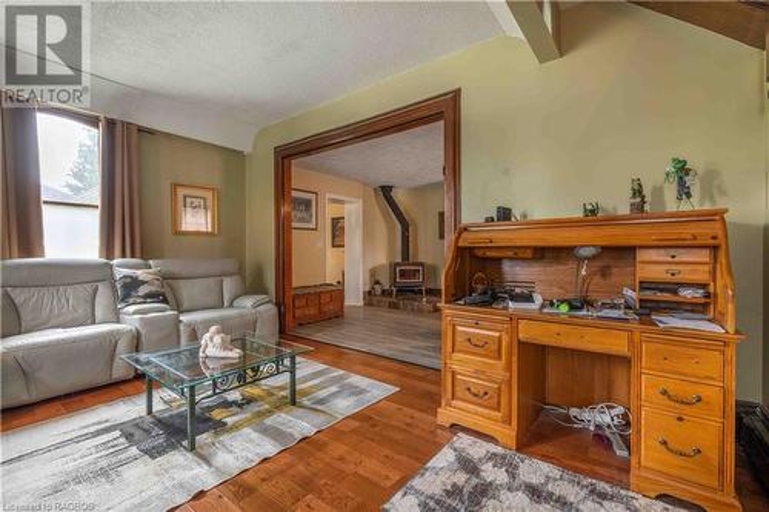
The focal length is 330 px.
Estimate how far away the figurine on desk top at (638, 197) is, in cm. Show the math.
Opposite edges: (637, 177), (637, 213)
Physical span: about 20.0 cm
Span in the image = 213 - 177 = 36 px
Distance = focal length * physical span / span in the image = 330 * 20.0 / 36 = 183.3 cm
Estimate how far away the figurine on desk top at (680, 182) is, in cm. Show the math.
Opposite edges: (680, 157), (680, 208)
Physical span: about 27.5 cm
Span in the image = 208 - 157 = 51 px
Distance = focal length * physical span / span in the image = 330 * 27.5 / 51 = 177.9 cm
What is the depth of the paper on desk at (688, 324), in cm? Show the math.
Opposite edges: (652, 319), (722, 327)
Physical span: about 31.4 cm
Span in the image = sqrt((722 - 652)^2 + (327 - 319)^2) = 70 px
Distance = focal length * physical span / span in the image = 330 * 31.4 / 70 = 148.0 cm
